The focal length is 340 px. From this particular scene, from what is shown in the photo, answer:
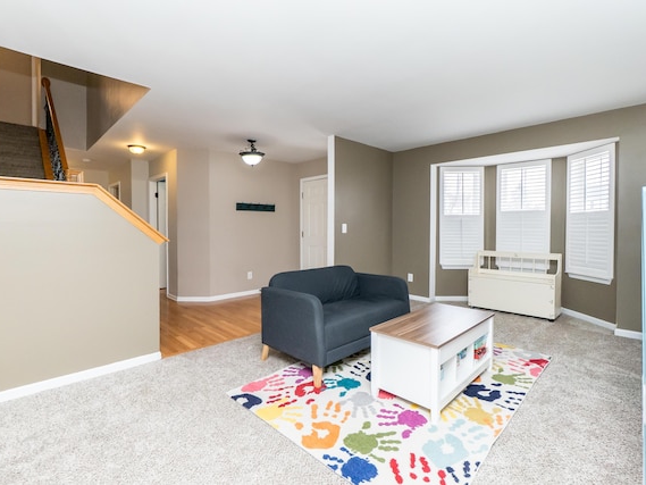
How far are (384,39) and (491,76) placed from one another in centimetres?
116

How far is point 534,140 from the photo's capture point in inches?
166

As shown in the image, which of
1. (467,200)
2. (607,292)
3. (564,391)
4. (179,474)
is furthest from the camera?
(467,200)

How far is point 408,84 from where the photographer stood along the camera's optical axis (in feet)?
9.82

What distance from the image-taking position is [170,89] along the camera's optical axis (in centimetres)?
303

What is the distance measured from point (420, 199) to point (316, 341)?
11.6 feet

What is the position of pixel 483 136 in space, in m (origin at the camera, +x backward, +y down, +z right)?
(-4.65, -1.43, 2.16)

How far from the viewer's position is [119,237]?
277 cm

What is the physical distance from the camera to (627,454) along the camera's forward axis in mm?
1810

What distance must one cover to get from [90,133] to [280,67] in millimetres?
4015

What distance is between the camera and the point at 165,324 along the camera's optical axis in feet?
13.5

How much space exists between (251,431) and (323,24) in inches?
97.9

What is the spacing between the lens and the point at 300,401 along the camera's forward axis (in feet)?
7.59

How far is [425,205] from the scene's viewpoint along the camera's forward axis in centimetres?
531

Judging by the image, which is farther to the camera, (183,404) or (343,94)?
(343,94)

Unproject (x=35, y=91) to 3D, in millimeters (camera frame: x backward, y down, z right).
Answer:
(-4588, -2088, -3980)

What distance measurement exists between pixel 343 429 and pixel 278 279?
1373mm

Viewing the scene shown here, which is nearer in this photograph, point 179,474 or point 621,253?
point 179,474

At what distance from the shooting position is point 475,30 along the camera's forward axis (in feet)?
7.17

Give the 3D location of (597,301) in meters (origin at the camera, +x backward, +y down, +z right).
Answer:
(-4.16, 0.71, 3.29)

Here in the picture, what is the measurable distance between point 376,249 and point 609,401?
3353mm

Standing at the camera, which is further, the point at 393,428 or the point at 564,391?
the point at 564,391

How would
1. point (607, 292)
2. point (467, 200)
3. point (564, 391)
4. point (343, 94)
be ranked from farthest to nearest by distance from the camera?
point (467, 200)
point (607, 292)
point (343, 94)
point (564, 391)
